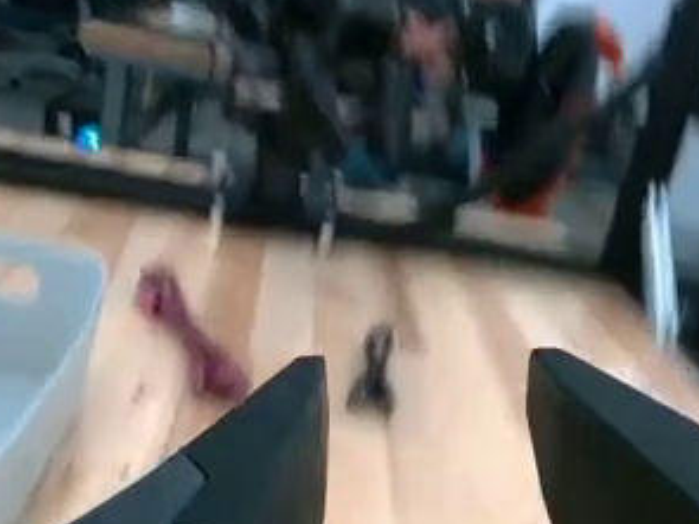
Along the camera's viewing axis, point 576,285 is 0.792 m out.
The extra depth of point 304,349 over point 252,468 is 0.471 m.
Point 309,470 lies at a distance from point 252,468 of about 0.018 m.
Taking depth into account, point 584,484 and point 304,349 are 0.462 m apart.
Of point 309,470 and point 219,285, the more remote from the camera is point 219,285.
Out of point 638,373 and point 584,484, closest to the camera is point 584,484.
